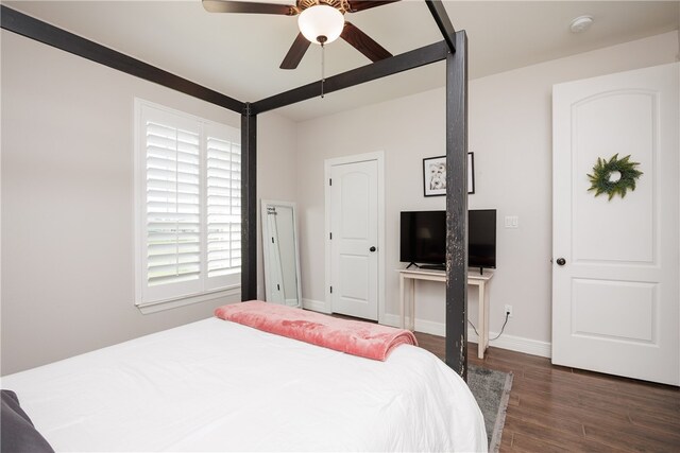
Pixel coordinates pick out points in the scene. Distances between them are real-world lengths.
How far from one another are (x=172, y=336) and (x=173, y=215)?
179 centimetres

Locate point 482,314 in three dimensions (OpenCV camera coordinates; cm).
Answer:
(129, 80, 280)

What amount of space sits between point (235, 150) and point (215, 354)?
2815 millimetres

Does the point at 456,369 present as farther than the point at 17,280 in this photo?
No

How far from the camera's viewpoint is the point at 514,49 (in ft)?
8.73

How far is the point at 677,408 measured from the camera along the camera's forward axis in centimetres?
204

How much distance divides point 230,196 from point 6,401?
2880 millimetres

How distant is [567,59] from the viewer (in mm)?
2787

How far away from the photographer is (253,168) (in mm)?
2092

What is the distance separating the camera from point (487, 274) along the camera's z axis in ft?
9.91

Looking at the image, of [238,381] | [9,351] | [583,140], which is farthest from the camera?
[583,140]

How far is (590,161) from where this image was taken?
101 inches

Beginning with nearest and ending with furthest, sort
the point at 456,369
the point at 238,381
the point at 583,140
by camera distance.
the point at 238,381 < the point at 456,369 < the point at 583,140

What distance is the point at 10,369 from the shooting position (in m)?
2.13

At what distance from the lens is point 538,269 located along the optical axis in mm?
2916

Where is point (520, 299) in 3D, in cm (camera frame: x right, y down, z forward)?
(174, 71, 301)

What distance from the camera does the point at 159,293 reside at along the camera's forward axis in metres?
2.88

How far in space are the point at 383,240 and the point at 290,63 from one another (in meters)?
2.26

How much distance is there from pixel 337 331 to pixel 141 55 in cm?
293

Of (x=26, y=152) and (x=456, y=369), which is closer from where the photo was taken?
(x=456, y=369)

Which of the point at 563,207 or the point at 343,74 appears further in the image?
the point at 563,207

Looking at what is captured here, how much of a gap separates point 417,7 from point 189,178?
2485 millimetres

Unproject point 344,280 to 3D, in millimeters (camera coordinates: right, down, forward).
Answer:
(64, 727, 4164)
